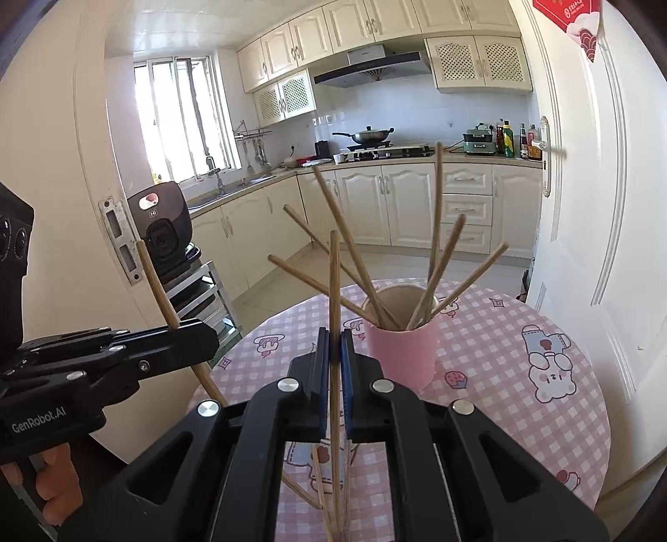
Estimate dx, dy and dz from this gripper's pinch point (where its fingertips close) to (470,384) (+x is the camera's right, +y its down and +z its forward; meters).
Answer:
(0.163, 0.099, 0.126)

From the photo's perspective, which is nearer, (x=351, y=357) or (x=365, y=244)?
(x=351, y=357)

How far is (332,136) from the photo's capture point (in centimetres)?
233.2

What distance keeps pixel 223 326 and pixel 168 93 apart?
7.014ft

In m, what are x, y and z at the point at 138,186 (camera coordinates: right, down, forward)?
(-1.455, -0.636, 1.449)

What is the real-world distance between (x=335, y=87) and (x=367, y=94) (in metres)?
0.342

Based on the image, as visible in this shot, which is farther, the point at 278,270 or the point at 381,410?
the point at 278,270

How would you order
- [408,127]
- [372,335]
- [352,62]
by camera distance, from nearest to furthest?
[372,335]
[352,62]
[408,127]

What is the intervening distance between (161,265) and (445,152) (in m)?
2.014

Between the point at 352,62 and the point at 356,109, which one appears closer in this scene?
the point at 352,62

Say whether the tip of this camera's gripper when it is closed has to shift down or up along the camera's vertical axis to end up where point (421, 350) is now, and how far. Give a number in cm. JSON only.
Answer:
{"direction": "down", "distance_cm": 4.0}

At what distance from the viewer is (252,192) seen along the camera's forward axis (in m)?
1.782

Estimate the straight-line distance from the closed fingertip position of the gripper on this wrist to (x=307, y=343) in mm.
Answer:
267

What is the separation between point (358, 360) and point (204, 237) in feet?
5.356

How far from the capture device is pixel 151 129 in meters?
1.502

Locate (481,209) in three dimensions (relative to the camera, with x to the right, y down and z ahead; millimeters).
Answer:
(1020, -420, 1517)

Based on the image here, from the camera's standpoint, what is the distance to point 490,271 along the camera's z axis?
156.1 centimetres

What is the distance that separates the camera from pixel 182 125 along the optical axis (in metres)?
1.741

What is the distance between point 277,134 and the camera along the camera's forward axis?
257.2 centimetres

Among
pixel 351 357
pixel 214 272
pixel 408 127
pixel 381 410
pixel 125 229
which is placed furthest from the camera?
pixel 408 127

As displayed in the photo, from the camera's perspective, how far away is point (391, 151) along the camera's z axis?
1.791m

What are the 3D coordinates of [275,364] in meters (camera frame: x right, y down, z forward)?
(-0.084, 0.136, 0.353)

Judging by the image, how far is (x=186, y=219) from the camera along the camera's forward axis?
2.566ft

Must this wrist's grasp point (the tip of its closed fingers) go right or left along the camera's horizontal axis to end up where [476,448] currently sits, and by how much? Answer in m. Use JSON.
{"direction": "right", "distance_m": 0.036}

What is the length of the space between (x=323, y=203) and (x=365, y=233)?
0.445 meters

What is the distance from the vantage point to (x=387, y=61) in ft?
4.432

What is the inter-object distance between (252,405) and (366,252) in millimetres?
2150
